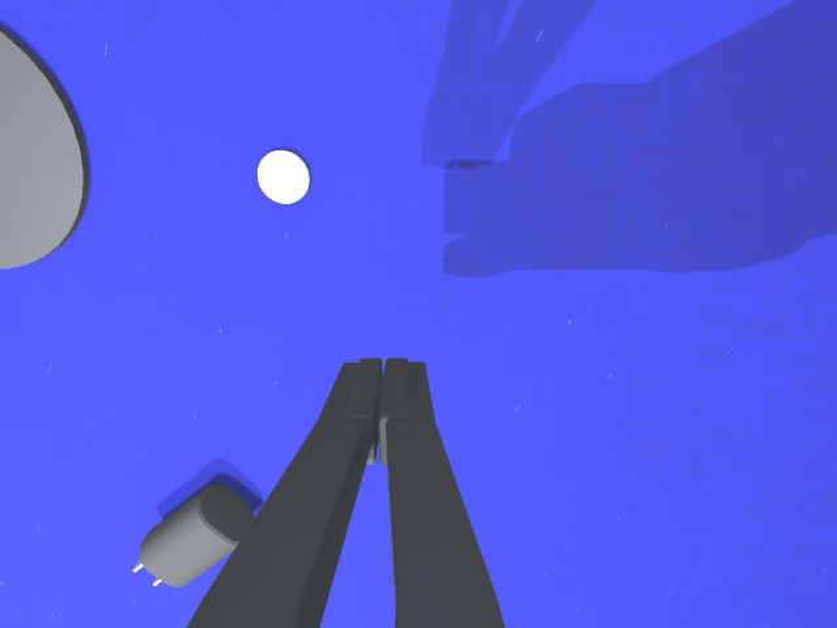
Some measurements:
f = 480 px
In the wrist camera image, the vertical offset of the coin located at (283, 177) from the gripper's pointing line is two inches up.
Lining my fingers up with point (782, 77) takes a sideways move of five inches to the right.
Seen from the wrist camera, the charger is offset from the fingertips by four inches to the left.
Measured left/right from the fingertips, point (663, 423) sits five inches to the right.
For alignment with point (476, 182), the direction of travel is right.
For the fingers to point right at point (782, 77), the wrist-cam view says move up.
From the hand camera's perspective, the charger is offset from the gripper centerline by four inches down.
